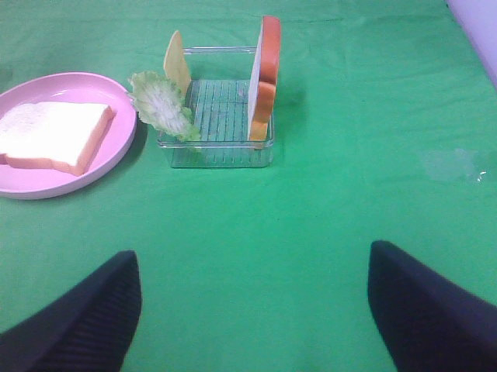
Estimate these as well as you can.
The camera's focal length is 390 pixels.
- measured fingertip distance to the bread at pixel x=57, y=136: 42.1 cm
